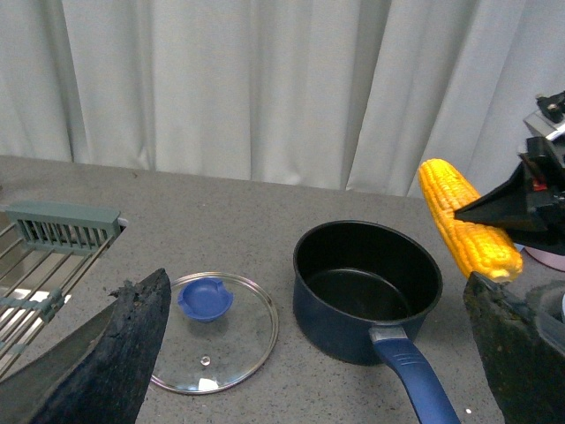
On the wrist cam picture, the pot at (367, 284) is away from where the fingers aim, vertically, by 0.256 meters down.
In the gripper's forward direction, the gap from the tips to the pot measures 0.295 meters.
